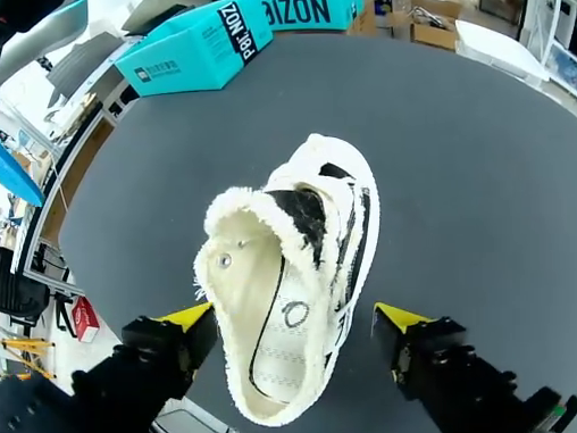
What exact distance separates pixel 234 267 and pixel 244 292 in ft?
0.073

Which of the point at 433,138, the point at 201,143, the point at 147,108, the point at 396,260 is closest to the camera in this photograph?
the point at 396,260

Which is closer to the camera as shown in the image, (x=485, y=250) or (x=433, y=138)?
(x=485, y=250)

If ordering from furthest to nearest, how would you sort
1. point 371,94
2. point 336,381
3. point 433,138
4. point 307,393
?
point 371,94 → point 433,138 → point 336,381 → point 307,393

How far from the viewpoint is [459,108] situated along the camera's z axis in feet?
0.847

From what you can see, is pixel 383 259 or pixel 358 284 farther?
pixel 383 259

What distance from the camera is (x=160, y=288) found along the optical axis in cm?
25.6

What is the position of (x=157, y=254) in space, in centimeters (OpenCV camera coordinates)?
(-17.3, 5.0, 27.9)

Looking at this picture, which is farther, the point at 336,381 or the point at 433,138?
the point at 433,138

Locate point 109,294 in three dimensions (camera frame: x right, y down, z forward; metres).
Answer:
(-0.273, 0.120, 0.275)

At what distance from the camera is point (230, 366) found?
15.3cm

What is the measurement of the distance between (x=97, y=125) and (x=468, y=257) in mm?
1502

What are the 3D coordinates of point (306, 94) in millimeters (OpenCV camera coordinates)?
(27, -187, 334)

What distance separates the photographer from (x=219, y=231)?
0.132 metres

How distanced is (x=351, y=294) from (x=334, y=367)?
0.249 ft

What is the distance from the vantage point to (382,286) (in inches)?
7.84

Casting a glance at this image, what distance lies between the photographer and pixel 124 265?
0.288 meters

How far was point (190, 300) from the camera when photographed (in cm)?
24.0

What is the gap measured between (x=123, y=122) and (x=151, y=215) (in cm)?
40.5

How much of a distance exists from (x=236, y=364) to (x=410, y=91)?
15.71 inches

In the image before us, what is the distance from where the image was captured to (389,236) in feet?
0.710

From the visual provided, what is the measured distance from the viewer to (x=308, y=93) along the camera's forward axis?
1.098ft

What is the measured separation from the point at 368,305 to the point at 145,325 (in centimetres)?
18.3
